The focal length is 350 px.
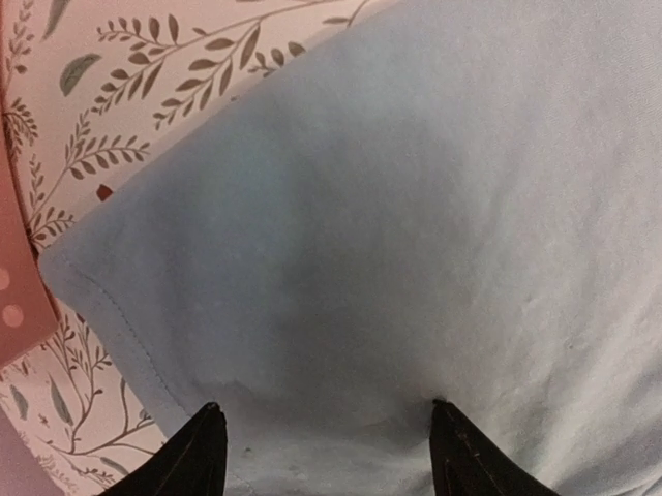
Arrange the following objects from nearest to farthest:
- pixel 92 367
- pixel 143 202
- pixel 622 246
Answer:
pixel 622 246 < pixel 143 202 < pixel 92 367

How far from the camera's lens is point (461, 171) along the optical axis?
7.7 centimetres

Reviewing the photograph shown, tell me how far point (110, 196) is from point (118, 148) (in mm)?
16

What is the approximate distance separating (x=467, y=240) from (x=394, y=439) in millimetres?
64

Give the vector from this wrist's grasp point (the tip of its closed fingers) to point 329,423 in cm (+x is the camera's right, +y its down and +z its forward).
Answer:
(0.0, 0.3, 0.5)

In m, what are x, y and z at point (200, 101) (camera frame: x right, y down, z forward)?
(-0.035, -0.038, 0.086)

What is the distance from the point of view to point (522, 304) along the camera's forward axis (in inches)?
3.14

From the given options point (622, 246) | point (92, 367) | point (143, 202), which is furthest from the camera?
point (92, 367)

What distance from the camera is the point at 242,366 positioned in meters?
0.100

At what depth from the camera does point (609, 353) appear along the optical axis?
77mm

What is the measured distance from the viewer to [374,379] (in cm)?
9.2

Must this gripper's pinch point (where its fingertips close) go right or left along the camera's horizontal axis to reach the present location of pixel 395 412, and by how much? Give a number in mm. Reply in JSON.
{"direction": "right", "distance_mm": 19}

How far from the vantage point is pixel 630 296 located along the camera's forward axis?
73mm

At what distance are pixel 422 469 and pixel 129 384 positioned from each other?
0.364 ft

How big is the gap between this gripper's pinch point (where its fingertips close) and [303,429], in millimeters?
13

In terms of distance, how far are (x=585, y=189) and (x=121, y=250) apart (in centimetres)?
13.4

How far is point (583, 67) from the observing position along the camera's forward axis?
6.4 cm

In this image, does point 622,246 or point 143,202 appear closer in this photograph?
point 622,246

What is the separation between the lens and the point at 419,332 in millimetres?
87

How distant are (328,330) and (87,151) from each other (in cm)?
9.7

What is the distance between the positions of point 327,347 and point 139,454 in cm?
11.6

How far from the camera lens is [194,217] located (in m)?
0.092

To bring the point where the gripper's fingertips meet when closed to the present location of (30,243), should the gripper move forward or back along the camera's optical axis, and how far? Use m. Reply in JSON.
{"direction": "forward", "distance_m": 0.018}

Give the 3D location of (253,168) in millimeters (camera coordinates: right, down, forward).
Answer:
(-19, -19, 86)

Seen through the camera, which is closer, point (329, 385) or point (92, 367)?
point (329, 385)

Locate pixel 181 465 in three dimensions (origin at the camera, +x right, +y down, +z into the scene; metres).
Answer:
(-0.032, 0.048, 0.061)
